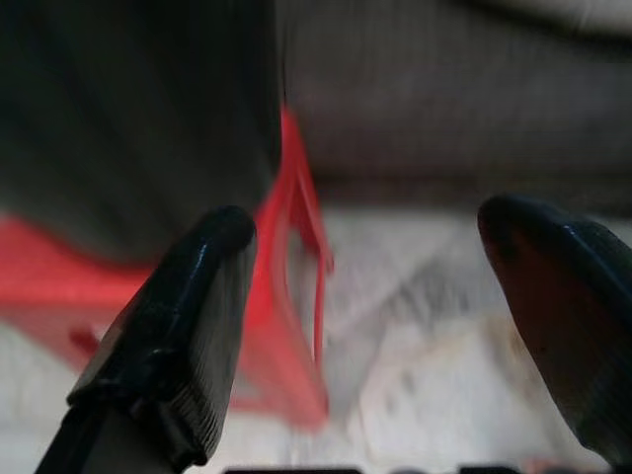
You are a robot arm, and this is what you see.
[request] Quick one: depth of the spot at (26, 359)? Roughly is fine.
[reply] 31 inches from the camera.
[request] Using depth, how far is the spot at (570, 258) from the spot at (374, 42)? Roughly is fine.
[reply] Best guess: 21 inches.
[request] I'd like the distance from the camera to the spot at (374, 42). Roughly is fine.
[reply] 21 inches or so.
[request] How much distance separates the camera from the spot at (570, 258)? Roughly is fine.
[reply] 3 inches or so.
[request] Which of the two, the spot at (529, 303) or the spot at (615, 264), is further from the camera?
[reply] I'd go with the spot at (529, 303).
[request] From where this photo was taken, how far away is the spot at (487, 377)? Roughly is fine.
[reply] It's about 28 inches away.
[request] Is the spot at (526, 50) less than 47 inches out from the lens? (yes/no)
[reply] yes
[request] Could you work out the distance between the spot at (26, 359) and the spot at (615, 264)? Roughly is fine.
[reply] Just about 39 inches.
